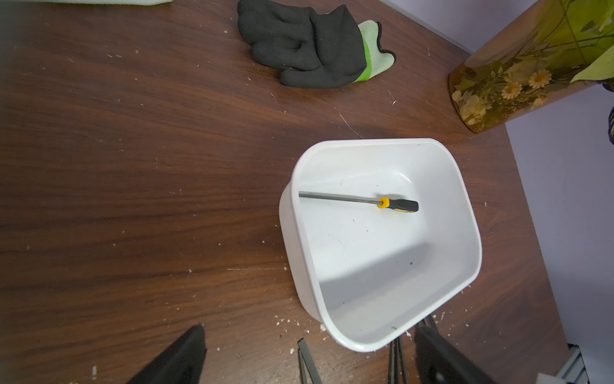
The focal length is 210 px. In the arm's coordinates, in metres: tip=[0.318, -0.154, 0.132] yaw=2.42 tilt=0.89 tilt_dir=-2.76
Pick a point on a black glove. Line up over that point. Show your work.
Black glove: pixel (305, 43)
Where the gripper would land: (245, 304)
Gap right in the image ~ 0.041 m
Gap up in the image ~ 0.274 m
Image right, in the arm's axes = (cos(yaw), sin(yaw)) = (cos(2.42), sin(2.42)) = (-0.751, 0.661)
Image up, in the arm's axes = (-sin(yaw), cos(yaw)) = (-0.661, -0.751)
Move = gap right * image right + gap up * image up = 0.041 * (-0.751, 0.661) + 0.274 * (-0.661, -0.751) = (-0.212, -0.179) m
New position = tip + move = (0.318, -0.154) + (-0.212, -0.179) = (0.106, -0.333) m
Distance to move = sqrt((-0.212)**2 + (-0.179)**2) = 0.277 m
Already lined up (within 0.02 m)? 0.277 >= 0.02, so no
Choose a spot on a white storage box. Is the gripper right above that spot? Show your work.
White storage box: pixel (380, 264)
Where the gripper would land: (245, 304)
Gap right in the image ~ 0.162 m
Gap up in the image ~ 0.036 m
Image right, in the arm's axes = (cos(yaw), sin(yaw)) = (cos(2.42), sin(2.42)) = (-0.751, 0.661)
Image up, in the arm's axes = (-sin(yaw), cos(yaw)) = (-0.661, -0.751)
Move = gap right * image right + gap up * image up = 0.162 * (-0.751, 0.661) + 0.036 * (-0.661, -0.751) = (-0.145, 0.080) m
New position = tip + move = (0.318, -0.154) + (-0.145, 0.080) = (0.173, -0.074) m
Distance to move = sqrt((-0.145)**2 + 0.080**2) = 0.166 m
Lined up (within 0.02 m)? 0.166 >= 0.02, so no
